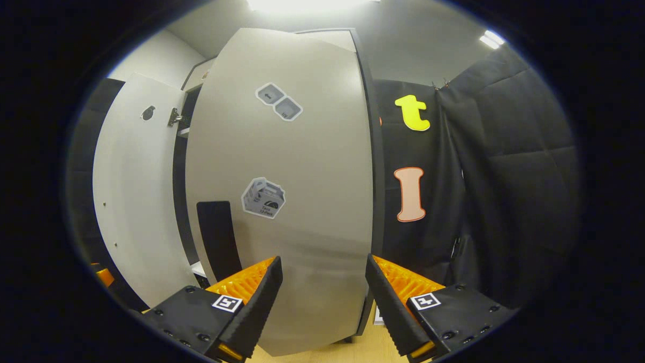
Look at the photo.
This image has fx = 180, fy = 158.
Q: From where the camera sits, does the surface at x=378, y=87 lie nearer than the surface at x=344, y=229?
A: no
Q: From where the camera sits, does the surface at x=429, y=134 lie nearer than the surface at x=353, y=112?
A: no
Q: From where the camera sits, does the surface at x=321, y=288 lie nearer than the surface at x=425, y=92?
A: yes
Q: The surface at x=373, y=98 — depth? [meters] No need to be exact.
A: 0.25
